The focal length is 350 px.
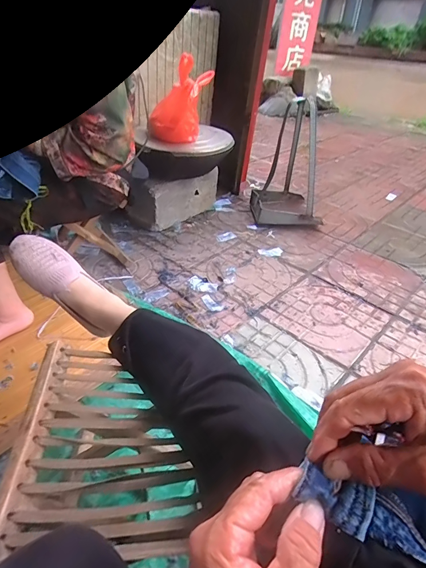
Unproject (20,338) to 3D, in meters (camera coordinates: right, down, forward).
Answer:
(-0.493, 0.139, 0.898)

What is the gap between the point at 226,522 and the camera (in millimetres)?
189

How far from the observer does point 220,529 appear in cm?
18.6

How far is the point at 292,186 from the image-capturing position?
187.8cm

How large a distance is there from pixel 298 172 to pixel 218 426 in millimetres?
1921

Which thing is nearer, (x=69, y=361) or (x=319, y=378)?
(x=69, y=361)

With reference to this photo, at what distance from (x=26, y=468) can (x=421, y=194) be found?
7.110 ft

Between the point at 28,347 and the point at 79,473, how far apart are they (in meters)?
0.58

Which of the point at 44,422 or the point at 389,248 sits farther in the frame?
the point at 389,248

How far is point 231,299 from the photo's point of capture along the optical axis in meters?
1.10

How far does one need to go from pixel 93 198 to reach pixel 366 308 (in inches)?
34.55

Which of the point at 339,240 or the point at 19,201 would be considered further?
the point at 339,240

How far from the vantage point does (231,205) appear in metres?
1.64

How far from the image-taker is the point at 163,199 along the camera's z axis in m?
1.33

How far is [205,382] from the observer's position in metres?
0.40

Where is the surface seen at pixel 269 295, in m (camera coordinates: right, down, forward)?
(0.185, 0.038, 1.133)

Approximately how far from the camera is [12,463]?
37.6 cm

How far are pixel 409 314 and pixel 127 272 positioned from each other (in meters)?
0.92

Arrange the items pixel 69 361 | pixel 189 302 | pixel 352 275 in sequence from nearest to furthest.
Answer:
pixel 69 361 < pixel 189 302 < pixel 352 275

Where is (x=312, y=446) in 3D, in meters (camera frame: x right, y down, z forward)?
(0.061, 0.100, 0.216)

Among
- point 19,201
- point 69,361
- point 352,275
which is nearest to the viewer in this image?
point 69,361

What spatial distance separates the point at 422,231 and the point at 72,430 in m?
1.63

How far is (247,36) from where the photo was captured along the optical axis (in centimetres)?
135.9
